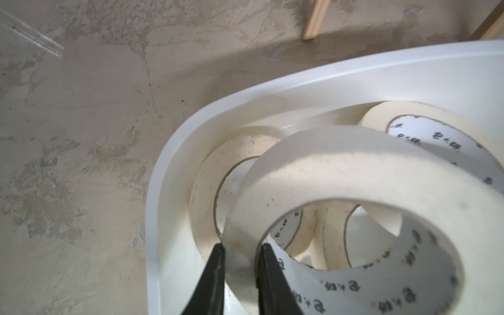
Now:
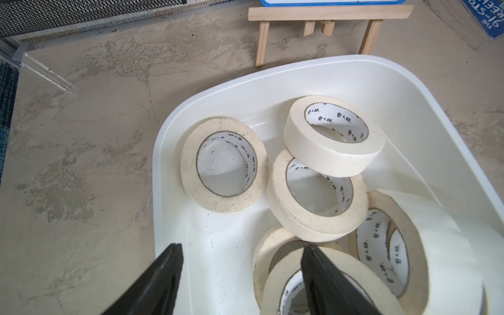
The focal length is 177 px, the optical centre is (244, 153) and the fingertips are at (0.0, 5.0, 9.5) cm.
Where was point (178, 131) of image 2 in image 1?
[189, 154]
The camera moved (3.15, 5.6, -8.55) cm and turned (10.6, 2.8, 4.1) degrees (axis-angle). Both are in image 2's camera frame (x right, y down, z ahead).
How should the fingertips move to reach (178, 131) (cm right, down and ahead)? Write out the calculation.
In image 1: (189, 154)
Lens distortion: small
With the camera's turn undone = (189, 154) rotated by (-10.6, -2.8, -4.1) degrees = (180, 192)
Shift in y = 192 - 131 = 61 px
Pixels from centre = 192 - 153 = 39 px
Depth = (focal length × move down - pixels from centre × move ahead) / shift = (177 × 5.6 - 39 × (-8.55)) / 61 = (991.2 - (-333.45)) / 61 = 1324.65 / 61 = 21.7 cm
Right of the camera ≈ -8.0 cm
Down from the camera ≈ -2.4 cm
Offset = (right, down, depth) - fingertips = (-8.0, -2.4, 21.7) - (0.0, 5.0, 9.5) = (-8.0, -7.4, 12.2) cm
If I closed now, would that point be between the fingertips? no
